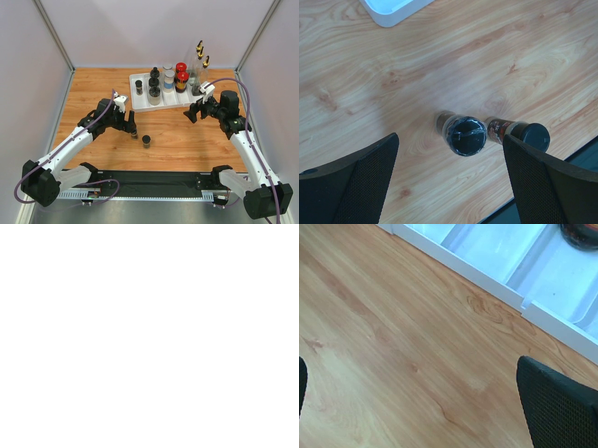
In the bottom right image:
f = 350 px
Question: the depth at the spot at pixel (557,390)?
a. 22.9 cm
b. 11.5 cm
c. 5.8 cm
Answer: b

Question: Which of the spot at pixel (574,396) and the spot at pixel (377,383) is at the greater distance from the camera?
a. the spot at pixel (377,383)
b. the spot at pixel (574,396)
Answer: a

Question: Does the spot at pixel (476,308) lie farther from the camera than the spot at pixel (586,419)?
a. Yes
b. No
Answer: a

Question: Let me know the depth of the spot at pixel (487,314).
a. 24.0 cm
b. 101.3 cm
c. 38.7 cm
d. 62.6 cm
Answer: c

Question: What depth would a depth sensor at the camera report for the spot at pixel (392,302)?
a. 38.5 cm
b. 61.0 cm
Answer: a

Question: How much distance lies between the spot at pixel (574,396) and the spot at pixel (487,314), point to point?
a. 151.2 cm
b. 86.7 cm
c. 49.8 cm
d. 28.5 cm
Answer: d

